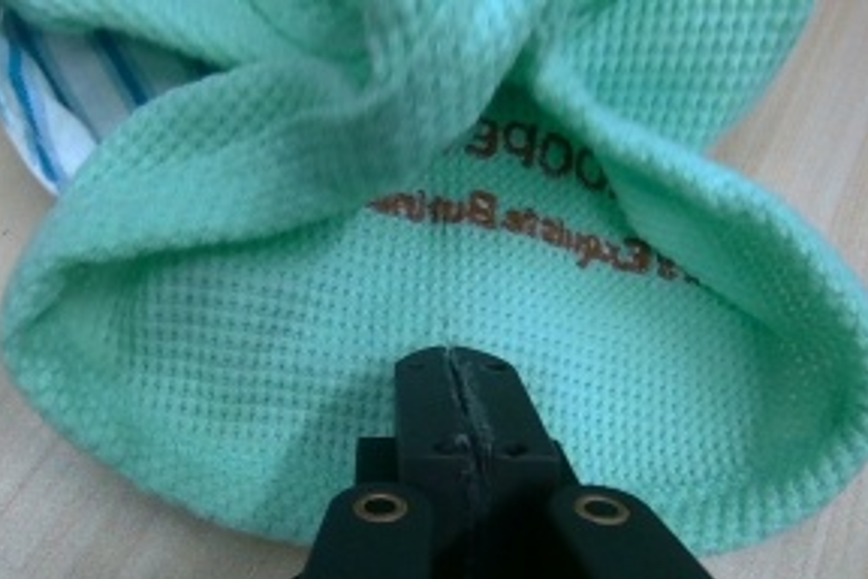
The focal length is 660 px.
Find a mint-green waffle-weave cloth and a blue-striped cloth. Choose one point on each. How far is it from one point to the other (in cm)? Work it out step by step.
Mint-green waffle-weave cloth: pixel (426, 182), depth ≈ 10.7 cm
Blue-striped cloth: pixel (70, 82), depth ≈ 10.8 cm
Offset in the image plane ≈ 6.1 cm
Depth offset = 10.8 - 10.7 = 0.1 cm
Distance = √(offset in the image plane² + depth offset²) = √(6.1² + 0.1²) = 6.1 cm
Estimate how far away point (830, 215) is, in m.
0.141
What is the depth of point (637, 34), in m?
0.104
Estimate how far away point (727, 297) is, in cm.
11.1
